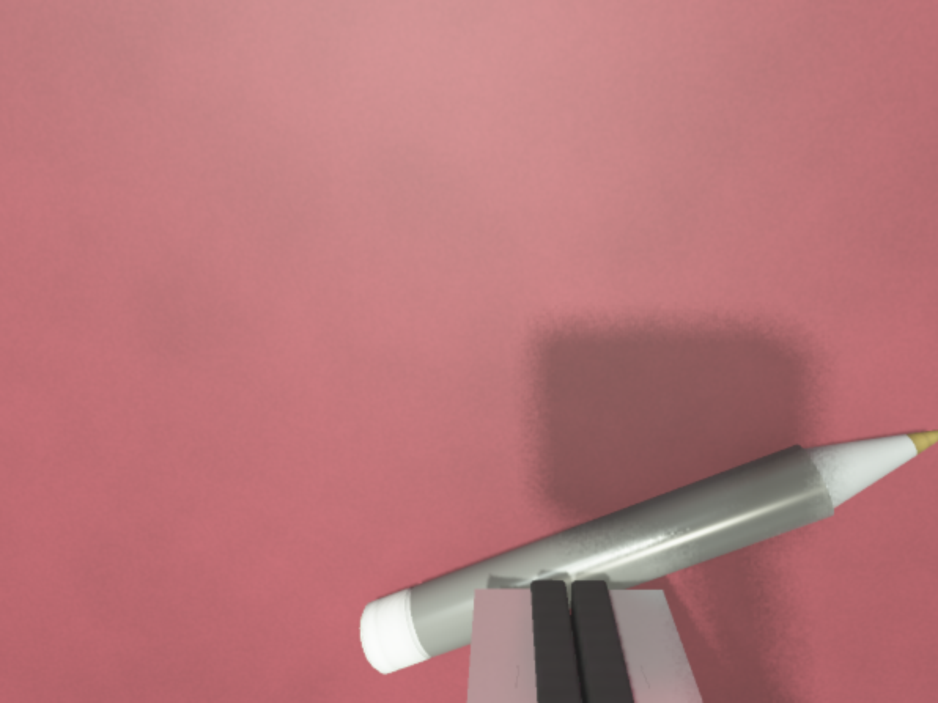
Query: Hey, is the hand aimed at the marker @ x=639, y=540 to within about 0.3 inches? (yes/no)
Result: No.
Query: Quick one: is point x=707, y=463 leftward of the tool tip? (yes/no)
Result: No.
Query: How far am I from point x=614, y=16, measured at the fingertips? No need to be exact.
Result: 0.10 meters from the fingertips.
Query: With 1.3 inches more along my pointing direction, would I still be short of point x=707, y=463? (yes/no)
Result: No.
